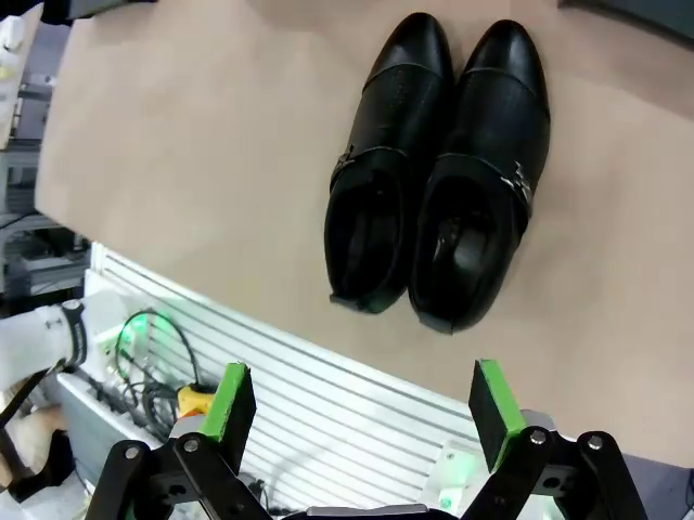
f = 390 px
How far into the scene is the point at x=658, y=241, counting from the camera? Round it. 27 centimeters
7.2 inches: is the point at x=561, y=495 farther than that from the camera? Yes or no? no
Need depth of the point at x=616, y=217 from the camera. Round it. 29 centimeters
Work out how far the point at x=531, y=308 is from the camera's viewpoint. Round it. 32 centimeters
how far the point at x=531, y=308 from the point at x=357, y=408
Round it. 33 centimeters
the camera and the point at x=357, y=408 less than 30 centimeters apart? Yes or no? no
